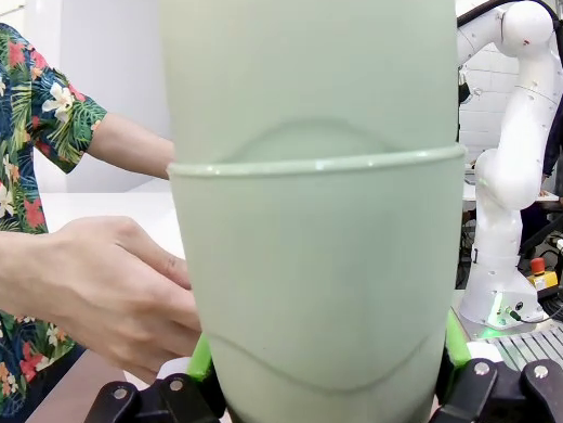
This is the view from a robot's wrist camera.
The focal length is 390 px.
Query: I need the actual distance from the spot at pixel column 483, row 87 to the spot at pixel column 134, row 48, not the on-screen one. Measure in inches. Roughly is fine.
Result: 120in
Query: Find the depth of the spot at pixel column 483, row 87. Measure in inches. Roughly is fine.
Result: 128in
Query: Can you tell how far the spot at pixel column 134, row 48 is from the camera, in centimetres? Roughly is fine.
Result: 248cm
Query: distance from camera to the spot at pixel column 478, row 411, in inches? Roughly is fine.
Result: 3in
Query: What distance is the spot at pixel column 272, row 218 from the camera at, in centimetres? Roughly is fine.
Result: 7cm
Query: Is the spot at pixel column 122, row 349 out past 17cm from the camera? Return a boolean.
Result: True
